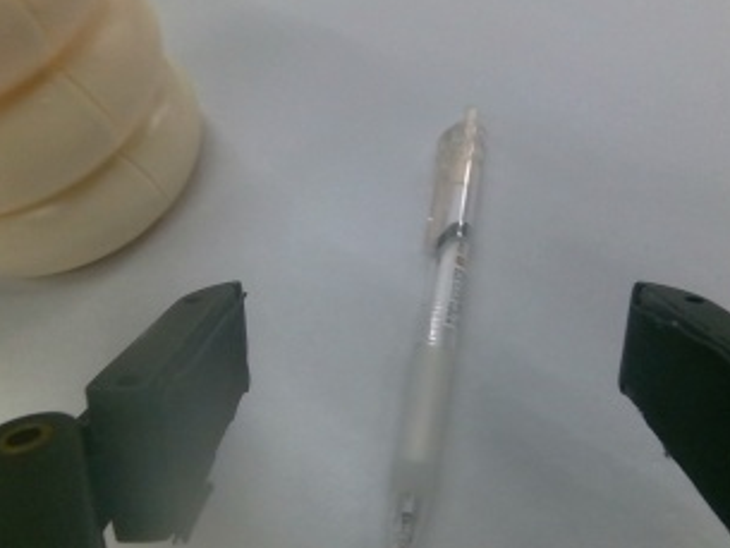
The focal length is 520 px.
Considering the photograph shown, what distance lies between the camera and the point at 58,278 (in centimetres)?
18.0

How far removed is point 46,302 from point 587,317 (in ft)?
0.569

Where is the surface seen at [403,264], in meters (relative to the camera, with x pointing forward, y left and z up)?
(0.168, -0.013, 0.003)

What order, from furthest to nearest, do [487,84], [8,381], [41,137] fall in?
[487,84], [8,381], [41,137]

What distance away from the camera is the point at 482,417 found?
142mm

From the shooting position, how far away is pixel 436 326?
0.148 m

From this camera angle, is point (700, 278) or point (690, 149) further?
point (690, 149)

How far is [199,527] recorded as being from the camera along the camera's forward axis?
0.138 m

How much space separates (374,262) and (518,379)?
5.8cm

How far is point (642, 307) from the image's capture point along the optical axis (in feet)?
0.289

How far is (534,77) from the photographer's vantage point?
20.1 centimetres

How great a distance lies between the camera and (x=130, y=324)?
0.553 feet

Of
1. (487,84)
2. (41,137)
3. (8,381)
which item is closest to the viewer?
(41,137)

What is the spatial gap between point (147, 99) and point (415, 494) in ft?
0.444

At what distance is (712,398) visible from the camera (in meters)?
0.072

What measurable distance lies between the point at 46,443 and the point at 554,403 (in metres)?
0.121

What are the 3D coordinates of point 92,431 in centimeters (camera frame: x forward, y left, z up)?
(6.6, 3.4, -2.0)

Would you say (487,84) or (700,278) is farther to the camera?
(487,84)

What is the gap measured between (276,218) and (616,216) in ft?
0.375

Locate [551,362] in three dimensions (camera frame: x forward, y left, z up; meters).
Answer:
(0.147, -0.054, -0.025)

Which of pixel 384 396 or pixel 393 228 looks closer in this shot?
pixel 384 396

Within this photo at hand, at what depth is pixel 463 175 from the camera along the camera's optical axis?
17.1 centimetres
